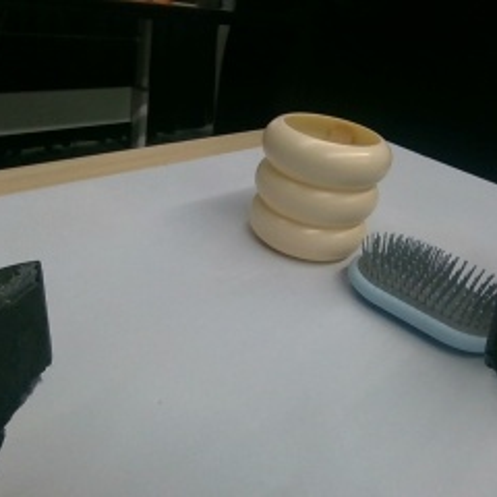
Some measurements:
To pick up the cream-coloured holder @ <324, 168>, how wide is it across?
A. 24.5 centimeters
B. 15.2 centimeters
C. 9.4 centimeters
C
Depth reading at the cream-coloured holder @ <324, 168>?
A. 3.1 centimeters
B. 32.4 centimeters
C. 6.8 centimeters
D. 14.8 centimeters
B
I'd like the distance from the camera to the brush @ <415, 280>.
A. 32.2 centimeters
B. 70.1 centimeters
A
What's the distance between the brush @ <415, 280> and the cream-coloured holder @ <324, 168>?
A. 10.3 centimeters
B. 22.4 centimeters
A
